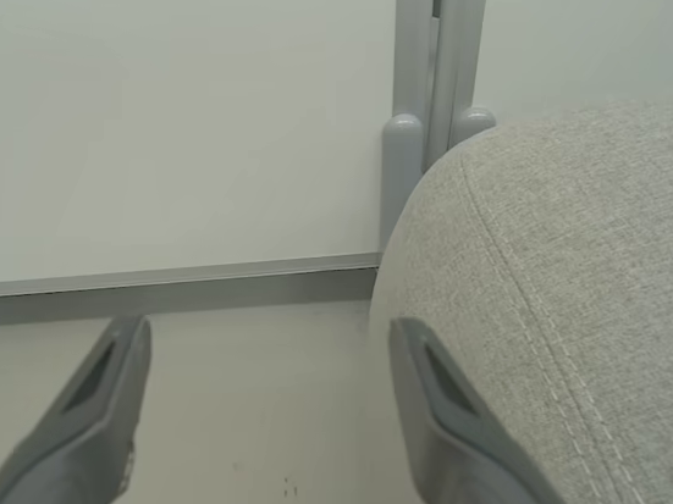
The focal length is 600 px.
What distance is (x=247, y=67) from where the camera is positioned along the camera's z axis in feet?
1.80

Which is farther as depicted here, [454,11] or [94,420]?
[454,11]

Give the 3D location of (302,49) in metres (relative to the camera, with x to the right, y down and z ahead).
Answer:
(-0.031, -0.181, 0.547)

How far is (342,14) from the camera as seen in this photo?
1.756 ft

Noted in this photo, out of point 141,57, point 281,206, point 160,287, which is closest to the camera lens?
point 141,57

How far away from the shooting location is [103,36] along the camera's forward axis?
1.692 ft

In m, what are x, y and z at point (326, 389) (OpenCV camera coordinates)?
(-0.010, 0.141, 0.607)

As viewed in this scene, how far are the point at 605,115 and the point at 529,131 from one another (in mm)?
33

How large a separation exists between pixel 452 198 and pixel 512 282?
8.0 cm

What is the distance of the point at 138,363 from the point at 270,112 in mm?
503

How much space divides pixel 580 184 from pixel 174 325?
0.54 meters

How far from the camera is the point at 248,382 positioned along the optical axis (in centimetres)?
61.7

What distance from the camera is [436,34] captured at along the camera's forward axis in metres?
0.56

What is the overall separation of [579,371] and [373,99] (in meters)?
0.43

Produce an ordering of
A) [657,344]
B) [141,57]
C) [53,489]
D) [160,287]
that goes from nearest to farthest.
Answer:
[53,489] < [657,344] < [141,57] < [160,287]

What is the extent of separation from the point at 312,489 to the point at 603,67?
462 millimetres

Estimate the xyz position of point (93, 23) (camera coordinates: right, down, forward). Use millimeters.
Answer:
(-213, -201, 510)

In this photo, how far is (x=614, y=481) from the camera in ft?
0.53

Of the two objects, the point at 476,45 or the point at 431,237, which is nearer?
the point at 431,237

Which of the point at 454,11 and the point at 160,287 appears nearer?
the point at 454,11

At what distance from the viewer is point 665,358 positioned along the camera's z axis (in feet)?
0.59

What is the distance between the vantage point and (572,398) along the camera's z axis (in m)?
0.18

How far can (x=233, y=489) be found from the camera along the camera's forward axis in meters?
0.51
